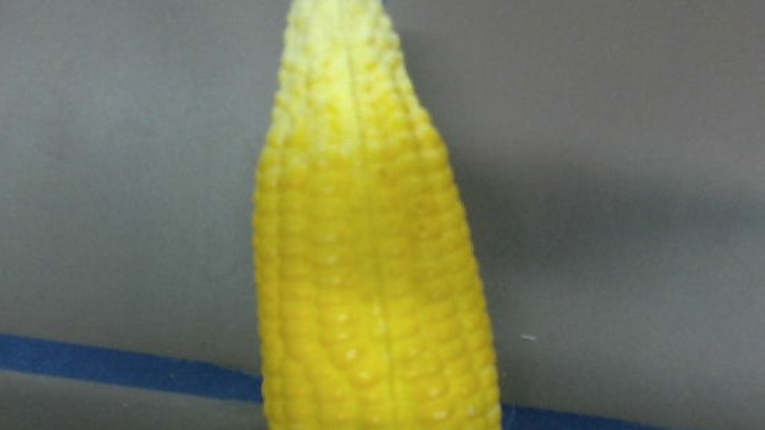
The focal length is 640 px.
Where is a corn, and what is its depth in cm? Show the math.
Location: (382, 382)
Edges: (258, 307), (482, 292)
Size in the image = √((482 − 258)² + (307 − 292)²) = 225 px
Physical size ≈ 4.4 cm
Depth = focal length × physical size / size in the image = 640 × 4.4 / 225 = 12.5 cm
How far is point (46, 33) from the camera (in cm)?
15.5
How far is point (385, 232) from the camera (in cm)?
11.7
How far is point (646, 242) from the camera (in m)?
0.168
